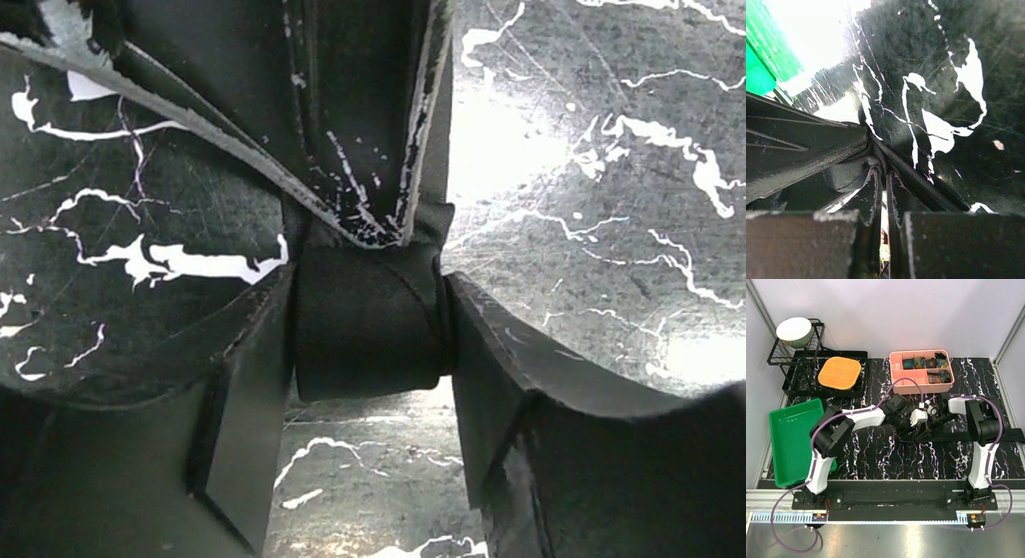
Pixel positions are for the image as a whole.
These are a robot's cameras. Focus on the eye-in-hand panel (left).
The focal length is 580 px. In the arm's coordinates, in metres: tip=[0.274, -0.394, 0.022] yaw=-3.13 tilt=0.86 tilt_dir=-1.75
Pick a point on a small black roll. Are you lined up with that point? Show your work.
Small black roll: at (365, 315)
Going straight down, the gripper lands at: (369, 284)
Offset right in the image: about -0.004 m
Offset up in the image: about -0.004 m
Image right, in the arm's axes = (cos(yaw), sin(yaw)) = (cos(-3.13), sin(-3.13)) = (-1.000, -0.012)
Image up, in the arm's axes = (-sin(yaw), cos(yaw)) = (0.012, -1.000)
Move = offset right * image right + offset up * image up = -0.004 * (-1.000, -0.012) + (-0.004) * (0.012, -1.000) = (0.004, 0.004) m
Target = tip + move = (0.274, -0.394) + (0.004, 0.004) = (0.278, -0.390) m
Length of the move = sqrt(0.004^2 + 0.004^2) = 0.006 m
Lined up (within 0.02 m)? 0.006 < 0.02, so yes
